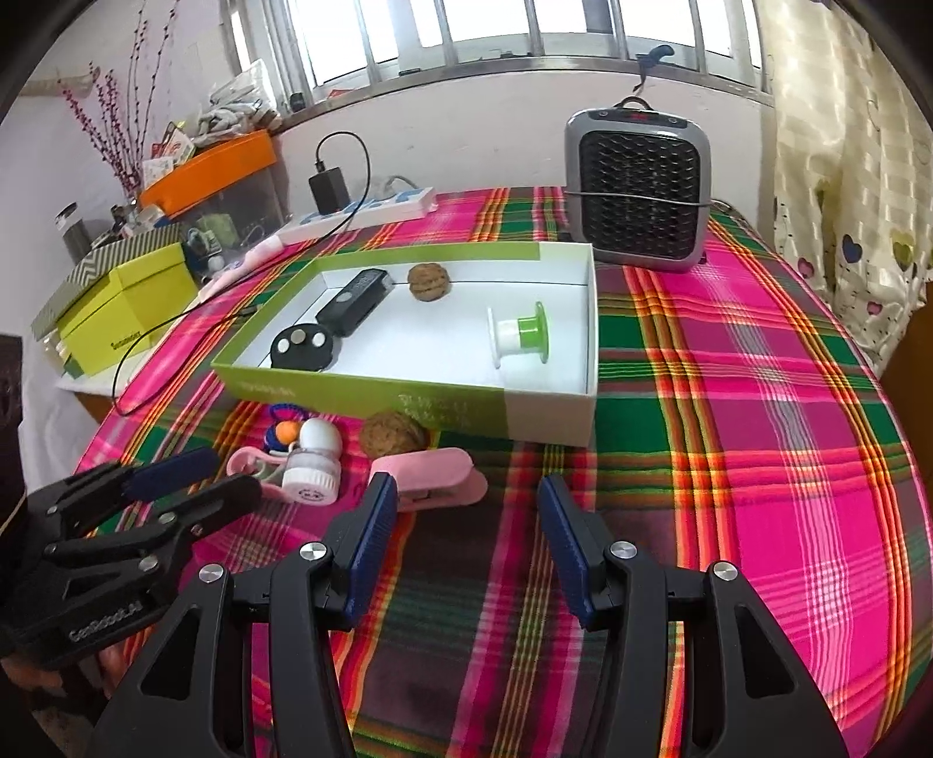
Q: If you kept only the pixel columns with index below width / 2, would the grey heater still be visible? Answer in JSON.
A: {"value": "no"}
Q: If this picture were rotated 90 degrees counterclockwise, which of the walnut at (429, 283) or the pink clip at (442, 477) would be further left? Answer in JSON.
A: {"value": "the walnut"}
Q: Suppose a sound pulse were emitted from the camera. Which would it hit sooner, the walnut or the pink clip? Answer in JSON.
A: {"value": "the pink clip"}
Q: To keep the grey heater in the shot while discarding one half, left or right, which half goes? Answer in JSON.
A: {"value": "left"}
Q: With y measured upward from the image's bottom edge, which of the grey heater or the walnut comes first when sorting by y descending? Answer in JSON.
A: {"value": "the grey heater"}
